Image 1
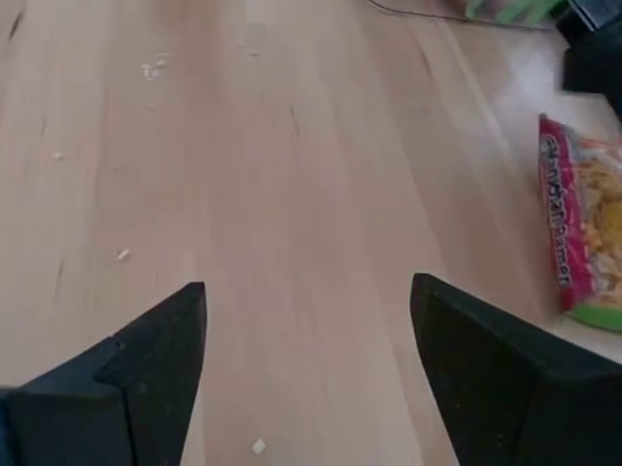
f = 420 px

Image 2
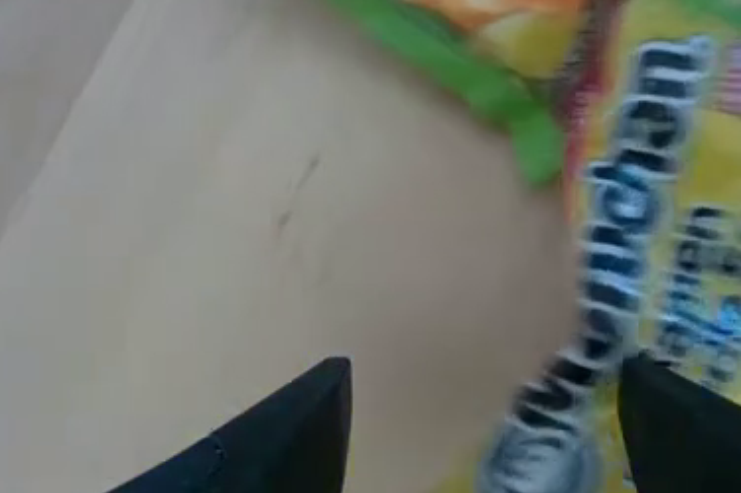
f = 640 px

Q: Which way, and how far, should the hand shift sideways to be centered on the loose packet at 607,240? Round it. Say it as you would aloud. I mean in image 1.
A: right eighteen centimetres
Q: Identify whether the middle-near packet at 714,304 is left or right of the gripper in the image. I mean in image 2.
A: right
